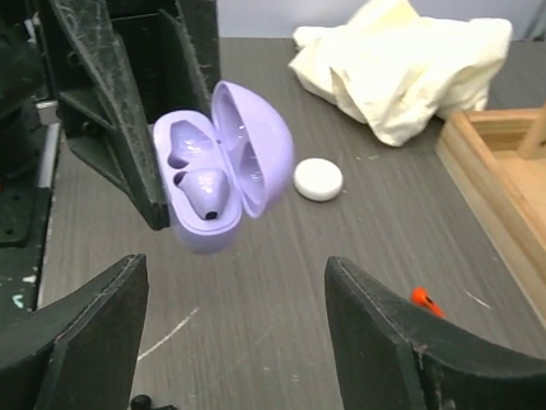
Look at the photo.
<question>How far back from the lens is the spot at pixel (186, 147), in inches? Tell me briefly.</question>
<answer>Somewhere near 6.4 inches.</answer>
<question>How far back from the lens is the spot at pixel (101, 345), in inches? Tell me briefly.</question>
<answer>Somewhere near 3.9 inches.</answer>
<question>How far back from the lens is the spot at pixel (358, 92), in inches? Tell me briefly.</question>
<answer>Somewhere near 21.0 inches.</answer>
